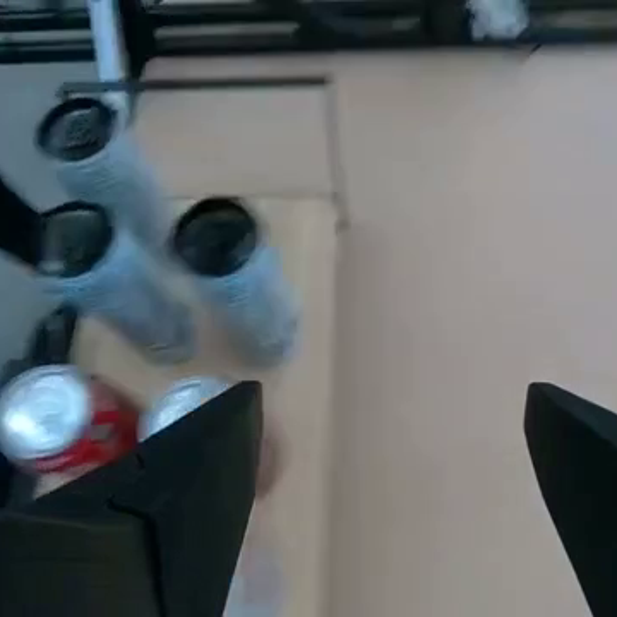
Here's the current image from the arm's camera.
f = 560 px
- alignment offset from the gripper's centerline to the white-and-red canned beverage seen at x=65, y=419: left 151 millimeters, down 94 millimeters
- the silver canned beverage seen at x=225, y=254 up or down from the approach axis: down
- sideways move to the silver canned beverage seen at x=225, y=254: left 75 millimeters
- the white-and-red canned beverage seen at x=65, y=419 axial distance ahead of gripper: 148 millimeters
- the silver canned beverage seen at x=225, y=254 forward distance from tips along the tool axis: 202 millimeters
